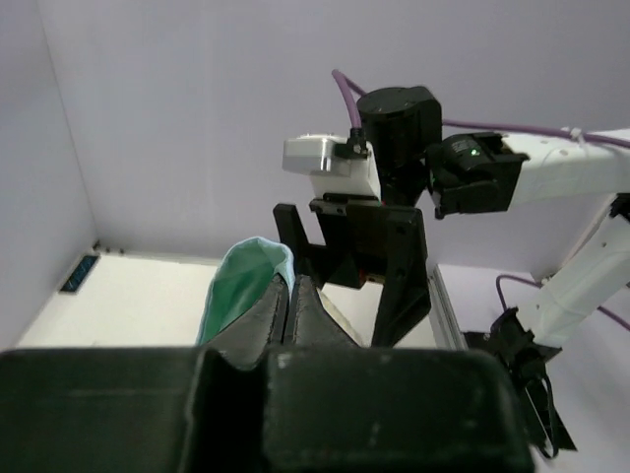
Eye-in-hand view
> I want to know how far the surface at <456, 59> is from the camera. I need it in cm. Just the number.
61.1
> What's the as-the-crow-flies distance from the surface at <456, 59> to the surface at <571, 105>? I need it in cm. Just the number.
22.1
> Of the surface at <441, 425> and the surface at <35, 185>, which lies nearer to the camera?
surface at <441, 425>
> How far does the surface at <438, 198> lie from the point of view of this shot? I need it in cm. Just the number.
36.2
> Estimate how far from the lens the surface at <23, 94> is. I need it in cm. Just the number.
56.8
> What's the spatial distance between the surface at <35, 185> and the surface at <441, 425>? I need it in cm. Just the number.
75.2
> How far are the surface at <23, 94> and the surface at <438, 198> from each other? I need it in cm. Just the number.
61.1
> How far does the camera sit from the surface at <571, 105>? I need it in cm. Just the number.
65.3
